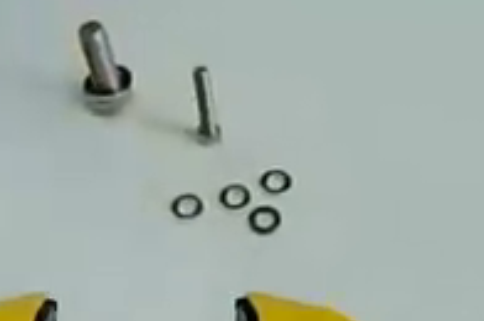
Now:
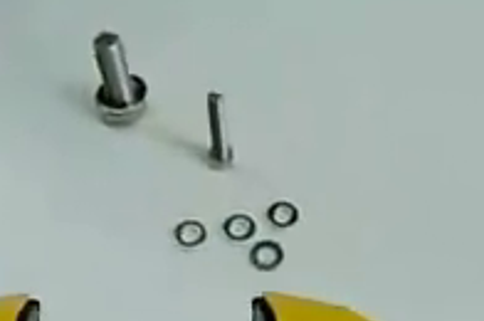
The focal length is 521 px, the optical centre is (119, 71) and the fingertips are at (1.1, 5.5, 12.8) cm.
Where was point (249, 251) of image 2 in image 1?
[247, 217]
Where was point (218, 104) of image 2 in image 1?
[204, 78]
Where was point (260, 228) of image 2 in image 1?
[255, 196]
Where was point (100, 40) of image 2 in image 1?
[84, 30]
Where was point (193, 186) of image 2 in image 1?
[185, 162]
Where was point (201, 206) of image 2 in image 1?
[195, 180]
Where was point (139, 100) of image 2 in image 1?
[125, 87]
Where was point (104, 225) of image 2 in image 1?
[100, 207]
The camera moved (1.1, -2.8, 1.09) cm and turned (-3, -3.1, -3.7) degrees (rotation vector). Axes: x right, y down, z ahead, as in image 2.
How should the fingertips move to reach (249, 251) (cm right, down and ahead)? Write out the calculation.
Same point in image 1: (247, 217)
Lens distortion: too large to triangulate
Depth by eye ≈ 28.1 cm
Right of the camera ≈ 7.5 cm
Down from the camera ≈ 10.4 cm
From the fingertips = (right, down, depth) - fingertips = (7.5, 10.4, 28.1) - (1.1, 5.5, 12.8) = (6.4, 4.9, 15.3) cm
Would the fingertips close on that exact spot? no
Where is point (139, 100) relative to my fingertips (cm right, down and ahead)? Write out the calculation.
Same point in image 1: (125, 87)
Lens distortion: small
Corrected for the turn = (125, 87) rotated by (3, 3.1, 3.7) degrees = (153, 61)
Disparity in y = 61 - 100 = -39 px
Pixels from centre = 61 - 71 = -10 px
Depth = (focal length × move down - pixels from centre × move ahead) / disparity = (521 × (-2.8) - (-10) × 1.09) / (-39) = (-1458.8 - (-10.9)) / (-39) = -1447.9 / (-39) = 37.1 cm
Right of the camera = (x - centre x) × depth / focal length = (139 - 119) × 37.1 / 521 = 1.4 cm
Down from the camera = (y - centre y) × depth / focal length = (100 - 71) × 37.1 / 521 = 2.1 cm
From the fingertips = (right, down, depth) - fingertips = (1.4, 2.1, 37.1) - (1.1, 5.5, 12.8) = (0.3, -3.4, 24.3) cm
Would the fingertips close on that exact spot? no
